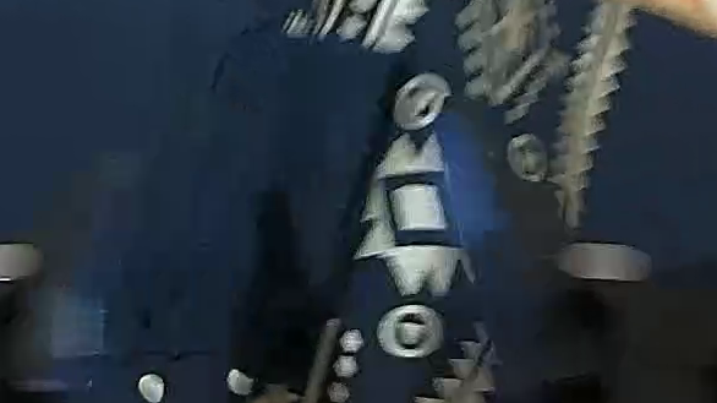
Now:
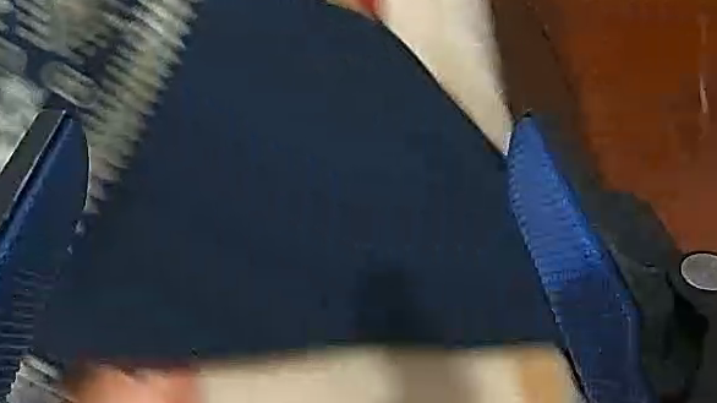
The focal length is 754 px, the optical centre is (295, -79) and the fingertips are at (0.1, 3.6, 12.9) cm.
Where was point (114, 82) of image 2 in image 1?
[559, 152]
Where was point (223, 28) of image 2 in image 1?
[646, 77]
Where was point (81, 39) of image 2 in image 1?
[519, 79]
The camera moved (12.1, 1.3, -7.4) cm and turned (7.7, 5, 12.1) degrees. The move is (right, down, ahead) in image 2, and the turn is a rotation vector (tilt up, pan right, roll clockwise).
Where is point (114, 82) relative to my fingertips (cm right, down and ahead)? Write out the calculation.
Same point in image 1: (559, 152)
Lens distortion: noticeable, but triangulation still works here
Corrected for the turn = (559, 152) rotated by (-7.7, -5, -12.1) degrees = (551, 203)
Disparity in x = 551 − 114 = 437 px
Pixels from centre = 551 − 295 = 256 px
Depth = (focal length × move right − pixels from centre × move ahead) / disparity = (754 × 12.1 − 256 × (-7.4)) / 437 = (9123.4 − (-1894.4)) / 437 = 11017.8 / 437 = 25.2 cm
Right of the camera ≈ -6.3 cm
Down from the camera ≈ 5.6 cm
Offset = (right, down, depth) − fingertips = (-6.3, 5.6, 25.2) − (0.1, 3.6, 12.9) = (-6.4, 2.0, 12.3) cm
Is that point where the fingertips would close? no
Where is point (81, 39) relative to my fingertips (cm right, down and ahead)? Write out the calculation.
Same point in image 1: (519, 79)
Lens distortion: small
Corrected for the turn = (519, 79) rotated by (-7.7, -5, -12.1) degrees = (494, 138)
Disparity in x = 494 − 81 = 413 px
Pixels from centre = 494 − 295 = 199 px
Depth = (focal length × move right − pixels from centre × move ahead) / disparity = (754 × 12.1 − 199 × (-7.4)) / 413 = (9123.4 − (-1472.6)) / 413 = 10596 / 413 = 25.7 cm
Right of the camera ≈ -7.6 cm
Down from the camera ≈ 4.2 cm
Offset = (right, down, depth) − fingertips = (-7.6, 4.2, 25.7) − (0.1, 3.6, 12.9) = (-7.7, 0.6, 12.8) cm
Is that point where the fingertips would close? no
